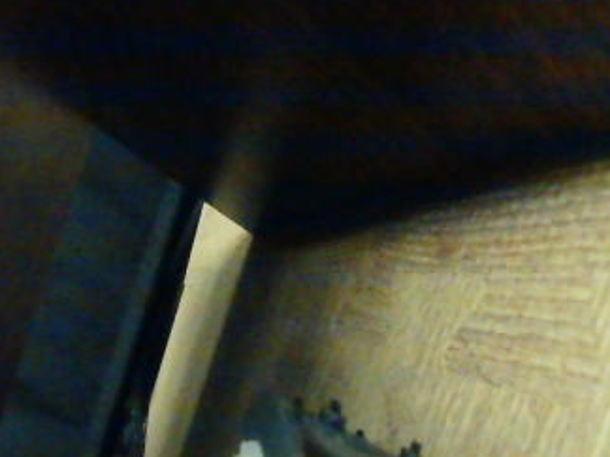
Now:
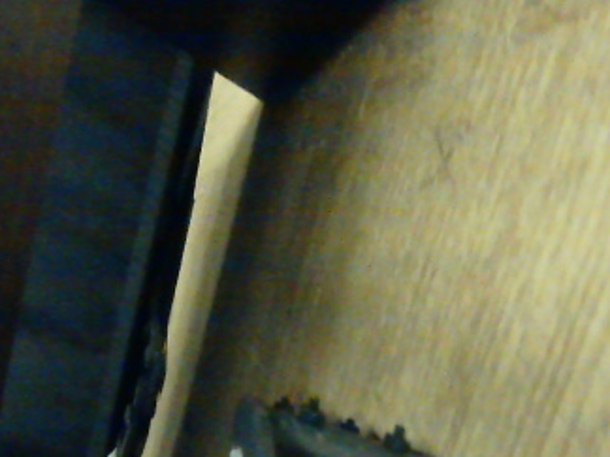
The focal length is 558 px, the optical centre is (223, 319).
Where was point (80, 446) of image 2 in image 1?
out of view
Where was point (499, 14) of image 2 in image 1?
[439, 326]
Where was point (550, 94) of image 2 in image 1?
[467, 439]
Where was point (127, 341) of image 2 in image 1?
[106, 417]
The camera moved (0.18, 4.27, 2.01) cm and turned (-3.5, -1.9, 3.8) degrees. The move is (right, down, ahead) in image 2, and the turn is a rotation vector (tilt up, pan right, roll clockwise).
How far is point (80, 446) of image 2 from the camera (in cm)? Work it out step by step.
Match in image 1: out of view, so can't triangulate
Estimated depth ≈ 46.4 cm
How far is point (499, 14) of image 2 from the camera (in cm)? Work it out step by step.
Match in image 1: (439, 326)
Lens distortion: small
Without the rotation = (439, 326) rotated by (3.5, 1.9, -3.8) degrees = (460, 277)
Disparity in y = 277 − 14 = 263 px
Pixels from centre = 277 − 319 = -42 px
Depth = (focal length × move down − pixels from centre × move ahead) ÷ disparity = (558 × 4.27 − (-42) × 2.01) ÷ 263 = (2382.66 − (-84.42)) ÷ 263 = 2467.08 ÷ 263 = 9.4 cm
